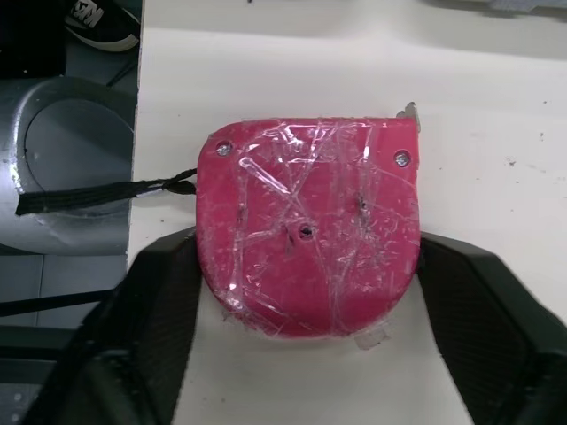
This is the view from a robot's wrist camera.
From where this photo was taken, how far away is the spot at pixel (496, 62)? 10.4 centimetres.
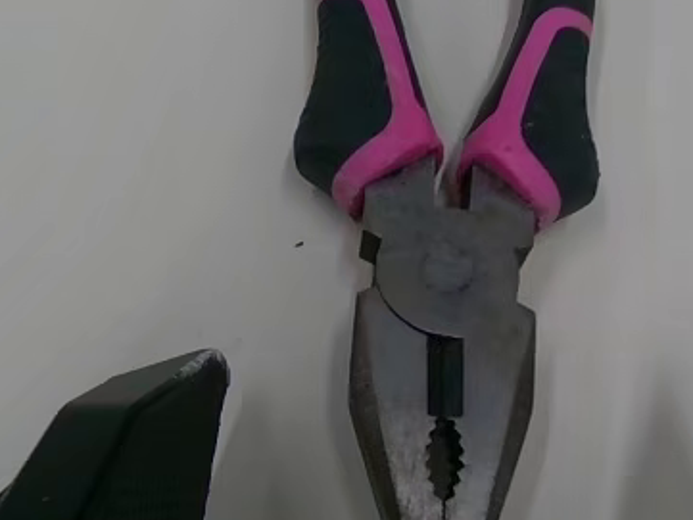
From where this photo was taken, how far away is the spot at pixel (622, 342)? 11.3 centimetres.
